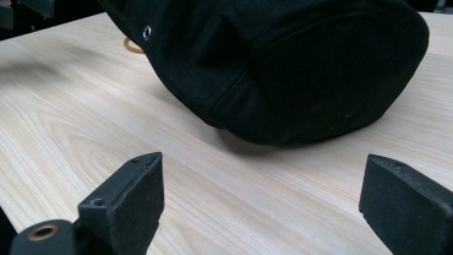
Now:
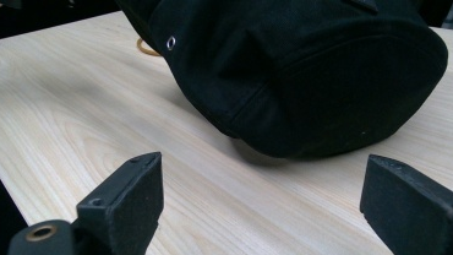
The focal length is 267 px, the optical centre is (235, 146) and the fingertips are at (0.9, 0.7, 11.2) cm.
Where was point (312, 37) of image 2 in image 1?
[285, 17]
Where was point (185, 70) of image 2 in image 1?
[163, 60]
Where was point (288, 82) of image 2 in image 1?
[266, 66]
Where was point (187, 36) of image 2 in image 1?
[163, 24]
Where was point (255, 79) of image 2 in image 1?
[234, 65]
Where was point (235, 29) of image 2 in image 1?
[211, 15]
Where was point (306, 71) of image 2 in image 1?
[283, 53]
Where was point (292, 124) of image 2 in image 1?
[273, 109]
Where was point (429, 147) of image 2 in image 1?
[416, 129]
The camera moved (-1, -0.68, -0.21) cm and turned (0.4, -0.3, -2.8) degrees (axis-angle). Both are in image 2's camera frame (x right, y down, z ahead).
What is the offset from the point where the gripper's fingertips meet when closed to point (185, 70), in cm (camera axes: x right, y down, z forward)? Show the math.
In image 1: (163, 60)
Lens distortion: small
With the camera's turn undone = (163, 60) rotated by (-0.4, 0.3, 2.8) degrees = (169, 59)
Shift in x = 169 - 185 = -16 px
Pixels from centre = 169 - 235 = -66 px
Depth = (focal length * move right - pixels from centre * move ahead) / shift = (267 * (-1) - (-66) * (-0.21)) / (-16) = (-267 - 13.86) / (-16) = -280.86 / (-16) = 17.6 cm
Right of the camera = (x - centre x) * depth / focal length = (185 - 235) * 17.6 / 267 = -3.3 cm
Down from the camera = (y - centre y) * depth / focal length = (70 - 146) * 17.6 / 267 = -5.0 cm
From the fingertips = (right, down, depth) - fingertips = (-3.3, -5.0, 17.6) - (0.9, 0.7, 11.2) = (-4.2, -5.7, 6.4) cm
Would closing now pinch that exact spot? no
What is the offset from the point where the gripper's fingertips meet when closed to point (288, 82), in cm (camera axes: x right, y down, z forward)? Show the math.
In image 1: (266, 66)
Lens distortion: small
With the camera's turn undone = (266, 66) rotated by (-0.4, 0.3, 2.8) degrees = (271, 70)
Shift in x = 271 - 288 = -17 px
Pixels from centre = 271 - 235 = 36 px
Depth = (focal length * move right - pixels from centre * move ahead) / shift = (267 * (-1) - 36 * (-0.21)) / (-17) = (-267 - (-7.56)) / (-17) = -259.44 / (-17) = 15.3 cm
Right of the camera = (x - centre x) * depth / focal length = (288 - 235) * 15.3 / 267 = 3.0 cm
Down from the camera = (y - centre y) * depth / focal length = (82 - 146) * 15.3 / 267 = -3.7 cm
From the fingertips = (right, down, depth) - fingertips = (3.0, -3.7, 15.3) - (0.9, 0.7, 11.2) = (2.1, -4.4, 4.1) cm
Would closing now pinch that exact spot? no
